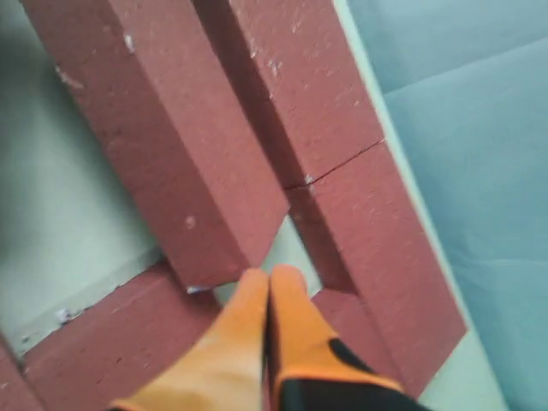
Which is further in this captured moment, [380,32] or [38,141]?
[380,32]

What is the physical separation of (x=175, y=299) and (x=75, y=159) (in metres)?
0.12

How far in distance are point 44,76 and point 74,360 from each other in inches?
7.45

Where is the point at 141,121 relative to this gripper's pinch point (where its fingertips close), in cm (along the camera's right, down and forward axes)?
(-7.5, -7.0, 12.3)

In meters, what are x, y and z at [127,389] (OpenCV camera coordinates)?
(-0.089, 0.124, 0.262)

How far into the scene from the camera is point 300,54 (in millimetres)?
372

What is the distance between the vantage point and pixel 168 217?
269mm

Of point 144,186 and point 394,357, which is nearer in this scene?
point 144,186

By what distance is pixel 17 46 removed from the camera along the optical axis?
28.8 cm

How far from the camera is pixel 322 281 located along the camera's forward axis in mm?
410

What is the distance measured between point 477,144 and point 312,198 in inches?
9.01

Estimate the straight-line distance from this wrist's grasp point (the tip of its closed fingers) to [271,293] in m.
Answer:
0.02

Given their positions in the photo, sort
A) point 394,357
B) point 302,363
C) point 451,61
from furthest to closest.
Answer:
point 451,61 > point 394,357 > point 302,363

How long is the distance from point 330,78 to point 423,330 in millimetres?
264

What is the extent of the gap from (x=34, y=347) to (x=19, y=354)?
0.052 ft

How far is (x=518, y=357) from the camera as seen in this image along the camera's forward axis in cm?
54.7

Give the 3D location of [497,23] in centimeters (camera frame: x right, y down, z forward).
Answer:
(21.7, -15.8, 41.1)

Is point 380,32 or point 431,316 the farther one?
point 380,32

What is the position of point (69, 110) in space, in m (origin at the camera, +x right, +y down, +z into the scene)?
(-0.144, -0.055, 0.303)

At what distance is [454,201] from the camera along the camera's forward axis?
0.53m

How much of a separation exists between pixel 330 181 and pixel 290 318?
0.29m

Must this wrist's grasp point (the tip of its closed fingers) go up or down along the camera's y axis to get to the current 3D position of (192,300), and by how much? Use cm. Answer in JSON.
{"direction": "down", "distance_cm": 4.5}

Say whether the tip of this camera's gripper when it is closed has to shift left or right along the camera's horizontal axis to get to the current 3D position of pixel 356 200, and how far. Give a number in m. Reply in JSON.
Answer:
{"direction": "right", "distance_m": 0.079}

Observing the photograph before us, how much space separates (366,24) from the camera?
20.19 inches

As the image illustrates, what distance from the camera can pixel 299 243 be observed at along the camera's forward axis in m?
0.41

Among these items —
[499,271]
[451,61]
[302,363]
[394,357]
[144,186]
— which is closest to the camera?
[302,363]

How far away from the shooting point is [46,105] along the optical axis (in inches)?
11.59
